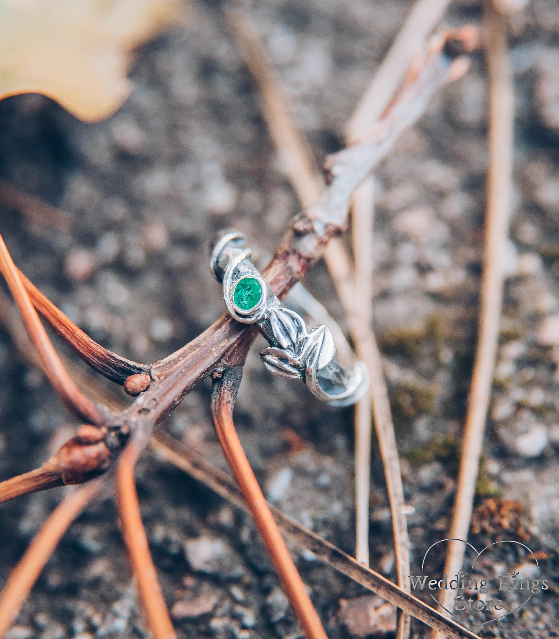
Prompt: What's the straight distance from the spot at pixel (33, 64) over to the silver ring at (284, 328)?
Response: 4.6 cm

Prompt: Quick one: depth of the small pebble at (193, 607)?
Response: 6.3 cm

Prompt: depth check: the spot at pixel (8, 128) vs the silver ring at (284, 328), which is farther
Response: the spot at pixel (8, 128)

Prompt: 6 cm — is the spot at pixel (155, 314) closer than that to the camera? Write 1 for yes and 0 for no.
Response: 0

